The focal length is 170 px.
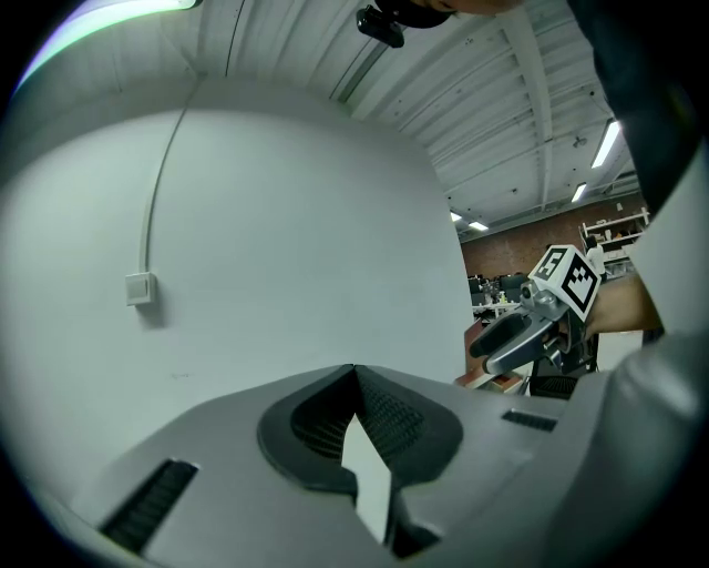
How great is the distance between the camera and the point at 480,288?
9.695 ft

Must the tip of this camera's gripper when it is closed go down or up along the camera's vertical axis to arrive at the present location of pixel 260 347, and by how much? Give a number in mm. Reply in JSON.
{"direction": "down", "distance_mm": 155}

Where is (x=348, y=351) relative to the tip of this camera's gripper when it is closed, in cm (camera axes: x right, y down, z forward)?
(-3.7, 22.1, 53.6)

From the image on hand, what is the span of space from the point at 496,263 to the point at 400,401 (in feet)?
22.076

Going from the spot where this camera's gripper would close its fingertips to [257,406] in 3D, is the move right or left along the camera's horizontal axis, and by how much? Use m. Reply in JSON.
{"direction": "left", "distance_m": 0.050}

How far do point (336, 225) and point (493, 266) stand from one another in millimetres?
6330

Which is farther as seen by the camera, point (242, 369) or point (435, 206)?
point (435, 206)

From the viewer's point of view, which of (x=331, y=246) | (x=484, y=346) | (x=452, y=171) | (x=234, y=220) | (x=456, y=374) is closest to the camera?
(x=484, y=346)

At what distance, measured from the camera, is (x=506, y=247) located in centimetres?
445.8

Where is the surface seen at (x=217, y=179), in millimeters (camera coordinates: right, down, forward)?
(-511, -386, 455)

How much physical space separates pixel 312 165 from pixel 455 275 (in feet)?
4.296

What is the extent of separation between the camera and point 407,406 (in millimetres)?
60

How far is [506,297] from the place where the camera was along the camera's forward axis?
8.557 ft

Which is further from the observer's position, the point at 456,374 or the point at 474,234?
the point at 474,234

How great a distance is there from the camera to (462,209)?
3437mm

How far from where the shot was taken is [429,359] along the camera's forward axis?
0.928 meters

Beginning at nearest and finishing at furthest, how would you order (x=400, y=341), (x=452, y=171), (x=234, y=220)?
(x=234, y=220) → (x=400, y=341) → (x=452, y=171)

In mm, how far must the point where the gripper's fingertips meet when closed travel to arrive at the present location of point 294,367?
525

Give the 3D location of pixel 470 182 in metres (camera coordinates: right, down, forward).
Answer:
(2.003, -1.764, 2.330)

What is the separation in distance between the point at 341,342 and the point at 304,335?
155mm

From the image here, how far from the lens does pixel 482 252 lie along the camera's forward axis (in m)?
5.031

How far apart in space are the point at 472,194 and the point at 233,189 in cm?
390.7

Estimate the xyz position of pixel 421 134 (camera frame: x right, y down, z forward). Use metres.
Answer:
(0.700, -1.581, 1.365)

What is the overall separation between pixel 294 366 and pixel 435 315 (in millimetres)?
897

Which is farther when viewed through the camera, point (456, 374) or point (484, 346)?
point (456, 374)

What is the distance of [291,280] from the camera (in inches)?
22.47

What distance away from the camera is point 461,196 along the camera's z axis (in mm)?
2862
